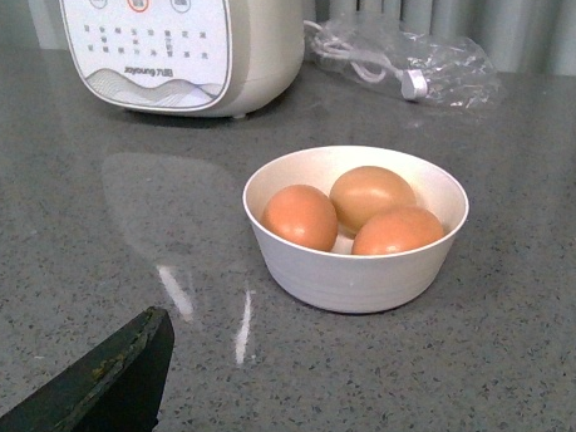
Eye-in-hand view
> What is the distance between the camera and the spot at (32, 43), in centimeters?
76 centimeters
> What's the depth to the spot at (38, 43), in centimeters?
75 centimeters
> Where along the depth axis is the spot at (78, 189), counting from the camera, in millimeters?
374 millimeters
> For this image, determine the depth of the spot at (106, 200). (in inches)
14 inches
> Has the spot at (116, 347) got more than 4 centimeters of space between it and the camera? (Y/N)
Y
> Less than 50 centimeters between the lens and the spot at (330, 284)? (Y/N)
Y
